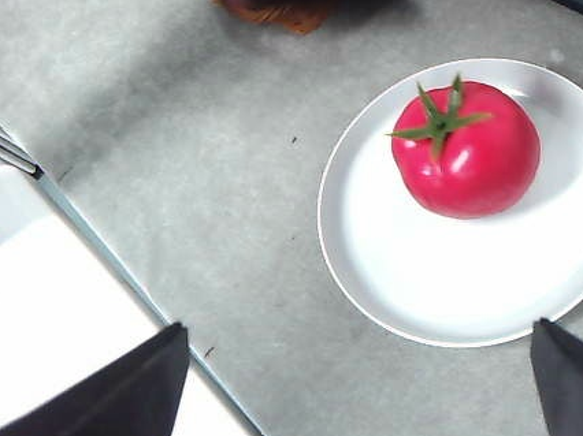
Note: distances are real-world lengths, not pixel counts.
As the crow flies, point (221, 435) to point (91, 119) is 30.2 cm.
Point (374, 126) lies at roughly 41.2 cm from the camera.
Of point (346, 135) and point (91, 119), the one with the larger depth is point (91, 119).
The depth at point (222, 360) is 41.0 cm.
